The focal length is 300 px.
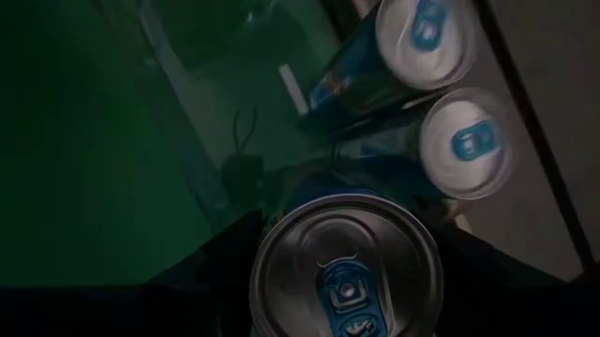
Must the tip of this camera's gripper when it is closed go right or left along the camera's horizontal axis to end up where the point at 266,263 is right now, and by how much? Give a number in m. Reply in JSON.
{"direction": "left", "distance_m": 0.019}

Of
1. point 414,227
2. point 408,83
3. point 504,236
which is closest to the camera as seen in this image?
point 414,227

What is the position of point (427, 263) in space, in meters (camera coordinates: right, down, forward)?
(0.033, 0.025, 0.079)

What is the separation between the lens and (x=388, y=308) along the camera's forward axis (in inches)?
3.01

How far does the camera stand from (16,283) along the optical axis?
0.737ft

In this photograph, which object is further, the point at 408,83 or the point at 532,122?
the point at 532,122

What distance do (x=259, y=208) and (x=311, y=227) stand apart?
0.185m

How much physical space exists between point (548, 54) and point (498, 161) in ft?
5.315

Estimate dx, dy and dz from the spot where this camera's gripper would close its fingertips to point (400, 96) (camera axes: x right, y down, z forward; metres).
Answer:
(0.038, -0.054, 0.037)

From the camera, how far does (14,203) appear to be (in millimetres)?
225

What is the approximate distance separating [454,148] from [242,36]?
198mm

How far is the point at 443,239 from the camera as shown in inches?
3.13

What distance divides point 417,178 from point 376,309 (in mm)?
86

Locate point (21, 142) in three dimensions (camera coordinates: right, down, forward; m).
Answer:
(-0.212, -0.021, 0.226)

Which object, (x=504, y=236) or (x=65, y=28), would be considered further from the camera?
(x=504, y=236)

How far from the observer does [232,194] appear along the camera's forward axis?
25.3 cm

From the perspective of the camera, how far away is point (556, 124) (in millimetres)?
1321

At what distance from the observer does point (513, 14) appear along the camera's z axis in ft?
4.213

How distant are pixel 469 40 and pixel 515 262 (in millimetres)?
112

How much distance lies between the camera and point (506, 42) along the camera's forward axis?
127.8 cm

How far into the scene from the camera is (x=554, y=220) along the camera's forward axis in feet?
4.336

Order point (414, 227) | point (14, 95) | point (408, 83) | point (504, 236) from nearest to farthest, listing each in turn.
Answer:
point (414, 227) → point (408, 83) → point (14, 95) → point (504, 236)

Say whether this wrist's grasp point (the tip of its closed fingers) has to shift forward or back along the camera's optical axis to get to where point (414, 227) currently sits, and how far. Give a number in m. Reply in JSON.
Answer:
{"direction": "back", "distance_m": 0.029}

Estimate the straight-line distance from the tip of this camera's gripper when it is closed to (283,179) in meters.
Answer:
0.153

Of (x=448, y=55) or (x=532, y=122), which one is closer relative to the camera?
(x=448, y=55)

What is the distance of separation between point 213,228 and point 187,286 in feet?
0.670

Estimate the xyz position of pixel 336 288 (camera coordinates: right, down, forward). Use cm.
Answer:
(0.8, 2.9, 7.4)
